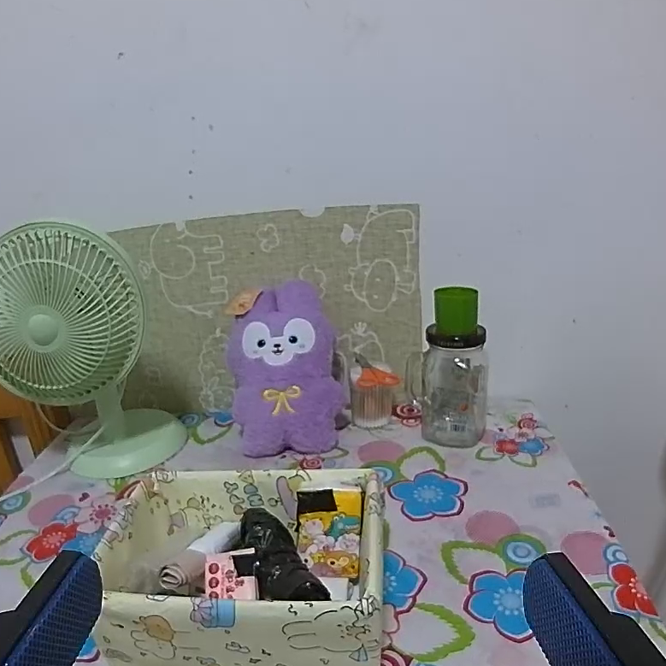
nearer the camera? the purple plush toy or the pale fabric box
The pale fabric box.
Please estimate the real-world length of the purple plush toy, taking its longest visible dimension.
About 21.4 cm.
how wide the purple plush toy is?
About 12.2 cm.
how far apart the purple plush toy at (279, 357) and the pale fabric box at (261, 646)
About 39.3 cm.
